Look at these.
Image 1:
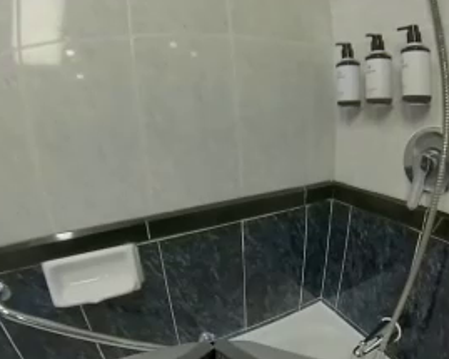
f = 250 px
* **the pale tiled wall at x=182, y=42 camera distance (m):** 0.536
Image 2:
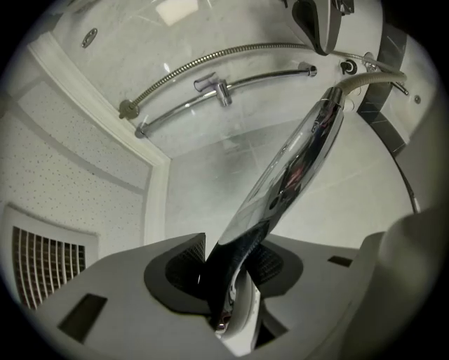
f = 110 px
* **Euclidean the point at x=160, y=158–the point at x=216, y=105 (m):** 0.357
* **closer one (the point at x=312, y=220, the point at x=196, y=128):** point at x=312, y=220
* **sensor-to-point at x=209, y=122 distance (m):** 0.387
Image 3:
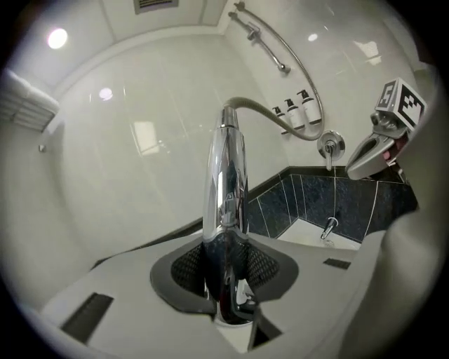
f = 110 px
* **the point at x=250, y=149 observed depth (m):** 0.580
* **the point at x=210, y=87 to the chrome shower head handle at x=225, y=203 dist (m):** 0.662
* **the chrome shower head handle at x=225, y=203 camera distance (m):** 0.070
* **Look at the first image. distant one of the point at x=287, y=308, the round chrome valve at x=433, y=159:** point at x=287, y=308
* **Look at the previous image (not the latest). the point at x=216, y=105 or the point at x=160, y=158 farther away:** point at x=160, y=158
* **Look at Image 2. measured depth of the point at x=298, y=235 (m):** 0.240
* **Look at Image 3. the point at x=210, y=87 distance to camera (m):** 0.482
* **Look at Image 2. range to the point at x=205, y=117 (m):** 0.362
